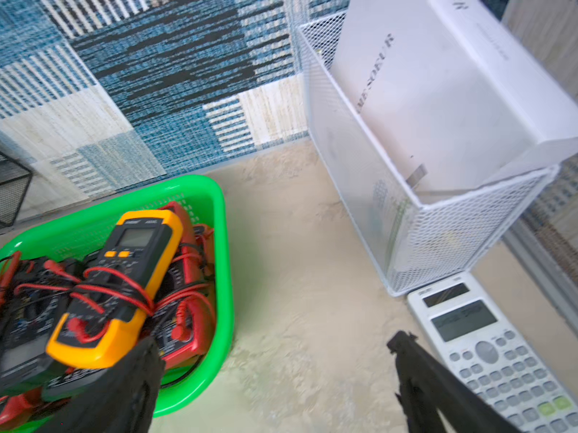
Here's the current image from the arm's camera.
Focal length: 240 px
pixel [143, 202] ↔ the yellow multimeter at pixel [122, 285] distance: 0.183 m
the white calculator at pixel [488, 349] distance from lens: 0.256 m
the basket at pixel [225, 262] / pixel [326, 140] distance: 0.231 m
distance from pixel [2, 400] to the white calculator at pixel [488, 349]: 0.510 m
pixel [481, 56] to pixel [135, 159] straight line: 0.564 m
